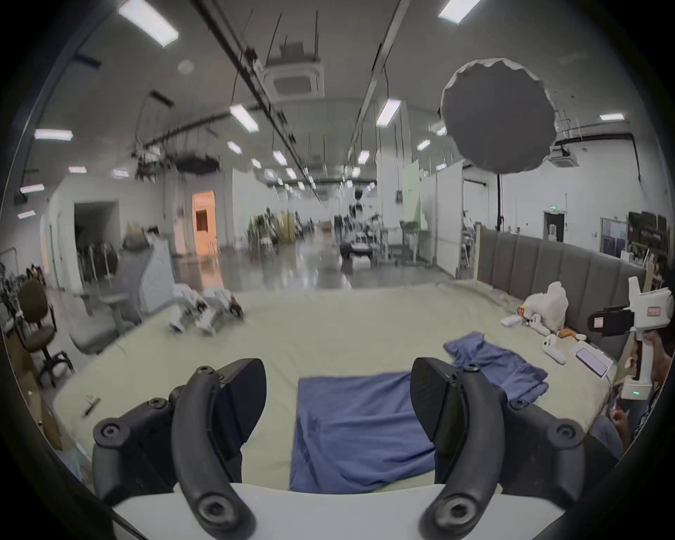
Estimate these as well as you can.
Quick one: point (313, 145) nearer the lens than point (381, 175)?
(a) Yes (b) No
b
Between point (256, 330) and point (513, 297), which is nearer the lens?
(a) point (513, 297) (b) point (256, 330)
b
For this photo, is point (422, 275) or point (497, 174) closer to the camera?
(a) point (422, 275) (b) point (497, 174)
b
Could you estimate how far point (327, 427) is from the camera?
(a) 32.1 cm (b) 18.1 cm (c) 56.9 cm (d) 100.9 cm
a
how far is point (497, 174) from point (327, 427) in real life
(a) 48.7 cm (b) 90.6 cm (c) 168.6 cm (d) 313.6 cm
c
